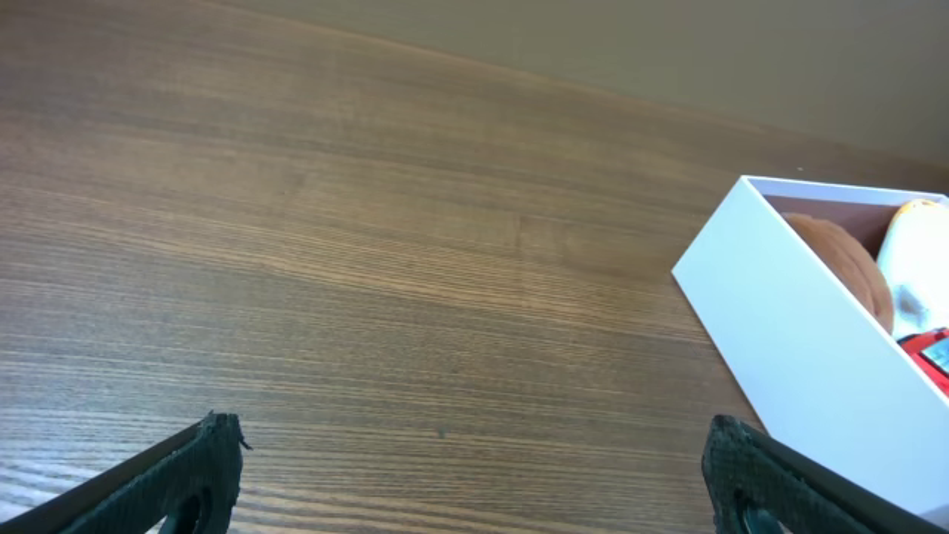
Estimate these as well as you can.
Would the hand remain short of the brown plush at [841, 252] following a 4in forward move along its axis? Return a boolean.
true

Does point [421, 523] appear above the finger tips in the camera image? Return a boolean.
false

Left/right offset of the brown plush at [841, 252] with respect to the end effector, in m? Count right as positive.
0.209

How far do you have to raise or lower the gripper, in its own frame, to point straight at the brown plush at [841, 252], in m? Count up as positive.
-0.040

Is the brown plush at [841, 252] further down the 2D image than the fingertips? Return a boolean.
false

